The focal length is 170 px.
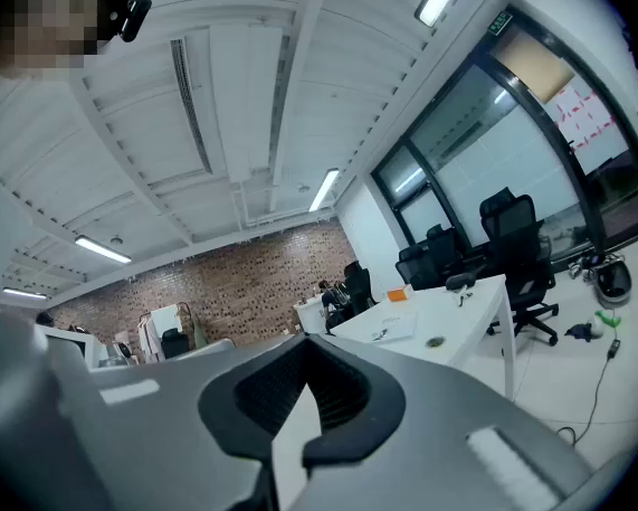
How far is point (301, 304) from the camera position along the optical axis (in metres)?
3.271

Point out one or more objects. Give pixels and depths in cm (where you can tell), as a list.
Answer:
- book (393,328): 66.3 cm
- table (467,306)

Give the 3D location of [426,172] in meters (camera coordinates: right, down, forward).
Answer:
(1.629, -1.224, 2.148)

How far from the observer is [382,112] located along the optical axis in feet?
6.328

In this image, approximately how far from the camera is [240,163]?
158.2 centimetres

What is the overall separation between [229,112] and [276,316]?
10.356ft

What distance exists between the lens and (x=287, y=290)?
3.308 metres

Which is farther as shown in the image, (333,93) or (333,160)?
(333,160)

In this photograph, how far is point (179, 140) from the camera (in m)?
1.191

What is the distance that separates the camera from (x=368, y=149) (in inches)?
97.32

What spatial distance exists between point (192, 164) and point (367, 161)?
104.63 inches

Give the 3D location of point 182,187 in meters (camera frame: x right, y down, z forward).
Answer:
(-1.880, -0.939, 1.810)

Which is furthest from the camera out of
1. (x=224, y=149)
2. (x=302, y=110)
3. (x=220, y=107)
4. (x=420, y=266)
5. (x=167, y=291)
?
(x=167, y=291)

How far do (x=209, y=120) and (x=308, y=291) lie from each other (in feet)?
10.357

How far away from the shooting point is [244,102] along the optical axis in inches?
38.37

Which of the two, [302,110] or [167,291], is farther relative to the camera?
[167,291]

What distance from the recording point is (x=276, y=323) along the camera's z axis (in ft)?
10.014

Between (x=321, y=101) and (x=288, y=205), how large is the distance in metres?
2.107
